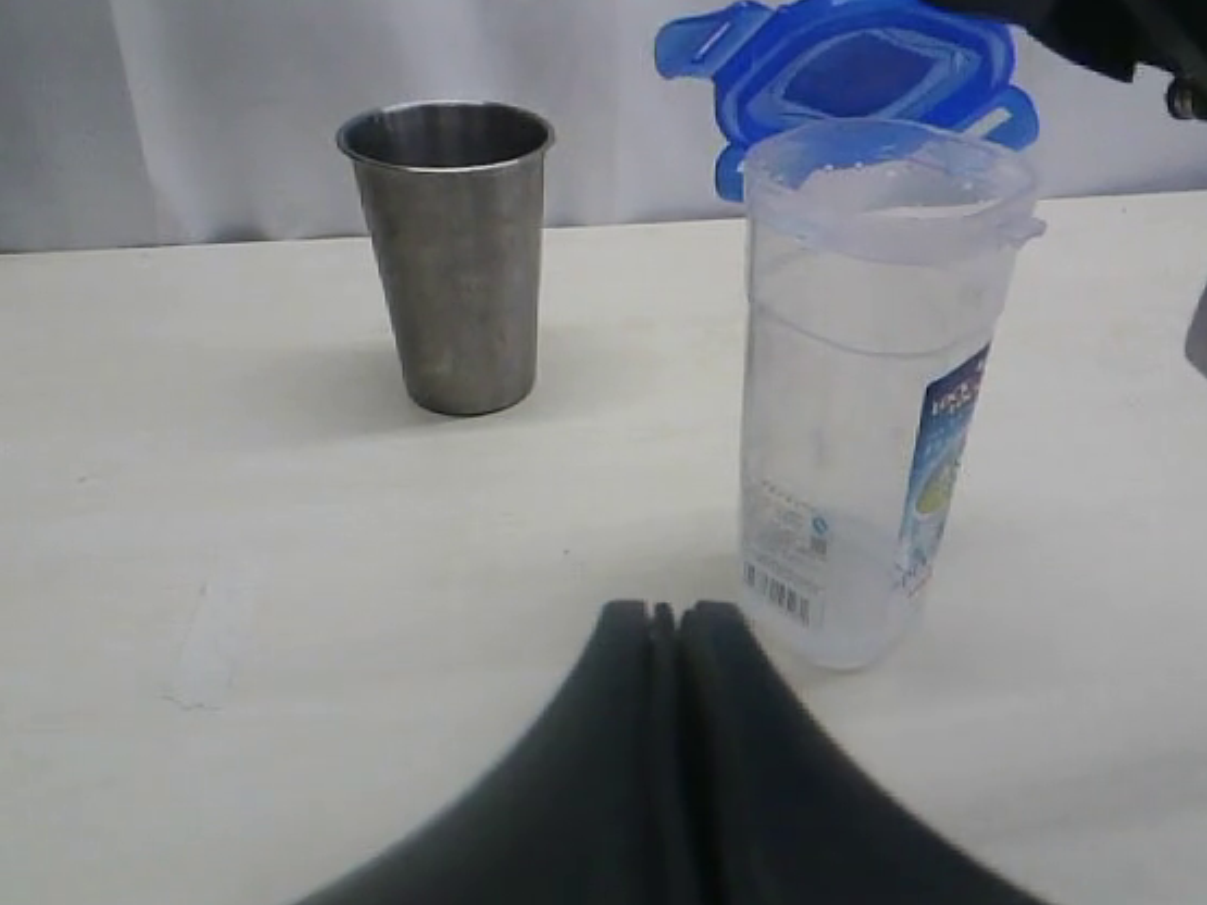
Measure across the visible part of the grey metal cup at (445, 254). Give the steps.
Real size ~ 14.0 cm
Endpoints: (445, 103), (445, 412)
Size in pixels = 412 - 103 = 309 px
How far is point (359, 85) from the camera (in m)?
0.609
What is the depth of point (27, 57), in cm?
56.5
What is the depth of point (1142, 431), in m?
0.499
